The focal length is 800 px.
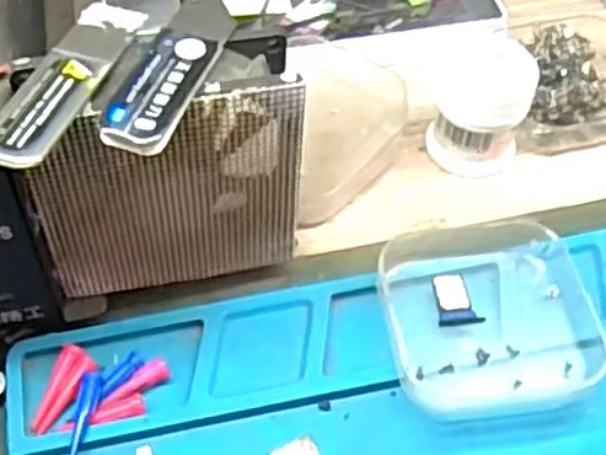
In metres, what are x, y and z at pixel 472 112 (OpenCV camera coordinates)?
(0.062, -0.042, 0.303)

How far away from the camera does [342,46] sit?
0.316 m

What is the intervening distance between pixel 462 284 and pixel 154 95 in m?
0.126

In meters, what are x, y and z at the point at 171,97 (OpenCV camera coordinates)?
(-0.035, -0.034, 0.208)

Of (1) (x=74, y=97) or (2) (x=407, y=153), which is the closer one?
(1) (x=74, y=97)

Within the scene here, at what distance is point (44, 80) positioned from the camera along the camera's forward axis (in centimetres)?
21.0

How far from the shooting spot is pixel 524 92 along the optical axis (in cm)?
29.9

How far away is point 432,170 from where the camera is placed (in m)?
0.322

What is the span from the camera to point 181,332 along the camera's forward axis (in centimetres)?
26.4

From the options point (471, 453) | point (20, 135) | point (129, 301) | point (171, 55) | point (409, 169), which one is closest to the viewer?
point (20, 135)

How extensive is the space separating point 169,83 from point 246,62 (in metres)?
0.032

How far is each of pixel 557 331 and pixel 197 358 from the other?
11.7 centimetres

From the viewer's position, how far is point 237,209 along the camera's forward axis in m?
0.264

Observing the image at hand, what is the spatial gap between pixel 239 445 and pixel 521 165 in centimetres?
16.0

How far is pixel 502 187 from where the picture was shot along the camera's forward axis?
0.315m

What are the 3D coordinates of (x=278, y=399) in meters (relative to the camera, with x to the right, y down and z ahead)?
(-0.008, 0.054, 0.253)

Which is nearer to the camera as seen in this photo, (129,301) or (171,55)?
(171,55)

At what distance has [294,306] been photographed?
27.2 centimetres

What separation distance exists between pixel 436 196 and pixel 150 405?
0.136m

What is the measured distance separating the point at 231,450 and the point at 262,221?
7.5 centimetres

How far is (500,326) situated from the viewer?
268 millimetres

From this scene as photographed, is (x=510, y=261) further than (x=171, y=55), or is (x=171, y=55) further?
(x=510, y=261)

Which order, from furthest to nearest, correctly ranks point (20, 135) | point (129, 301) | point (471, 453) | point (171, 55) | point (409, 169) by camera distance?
1. point (409, 169)
2. point (129, 301)
3. point (471, 453)
4. point (171, 55)
5. point (20, 135)
